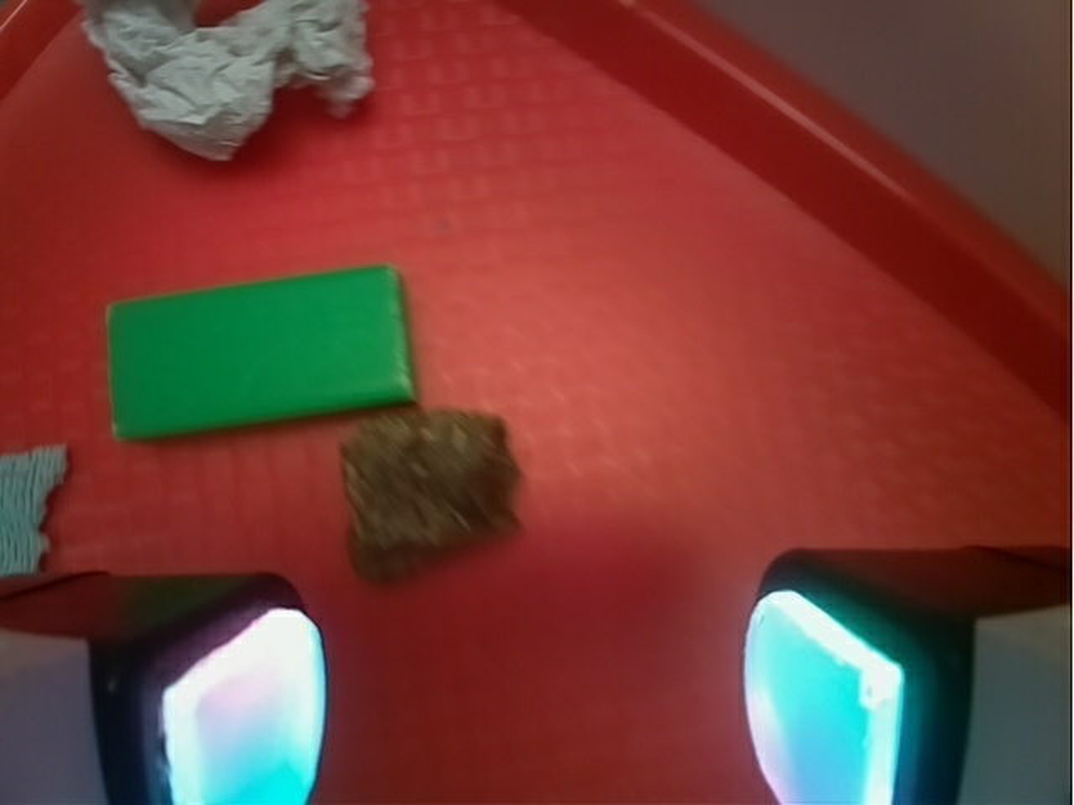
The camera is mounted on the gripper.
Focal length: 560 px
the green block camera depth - 0.114 metres
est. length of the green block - 0.063 metres
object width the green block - 0.030 metres
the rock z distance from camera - 0.100 metres
